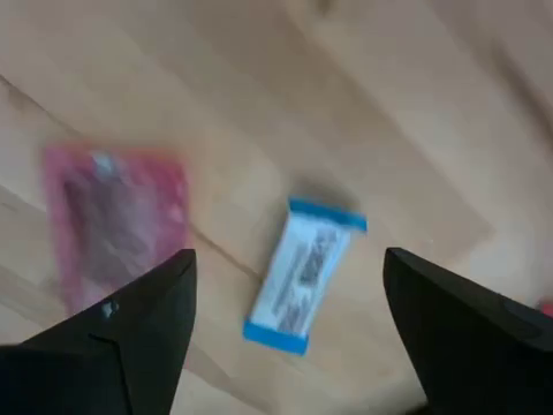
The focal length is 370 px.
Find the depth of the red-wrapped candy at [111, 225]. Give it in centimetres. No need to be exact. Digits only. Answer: 17
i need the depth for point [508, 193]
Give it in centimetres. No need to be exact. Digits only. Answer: 16
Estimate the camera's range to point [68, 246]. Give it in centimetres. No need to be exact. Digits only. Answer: 18
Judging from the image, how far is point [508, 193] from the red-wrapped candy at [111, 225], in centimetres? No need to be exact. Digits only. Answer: 17
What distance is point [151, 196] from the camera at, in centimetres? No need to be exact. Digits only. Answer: 16
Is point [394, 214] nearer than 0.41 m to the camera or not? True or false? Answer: True
